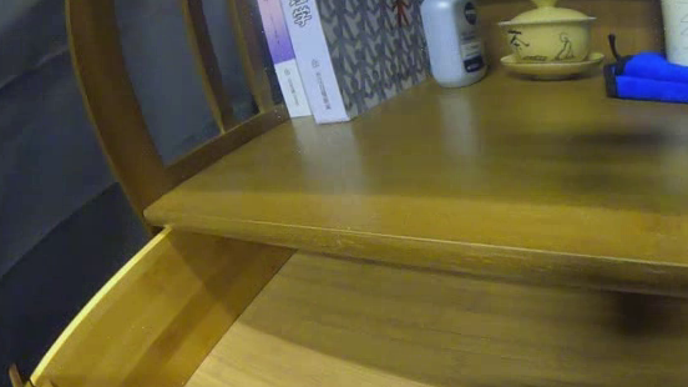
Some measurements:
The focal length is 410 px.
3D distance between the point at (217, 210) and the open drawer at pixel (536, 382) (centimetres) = 21
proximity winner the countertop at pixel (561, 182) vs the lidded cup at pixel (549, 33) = countertop
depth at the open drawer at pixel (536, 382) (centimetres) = 18
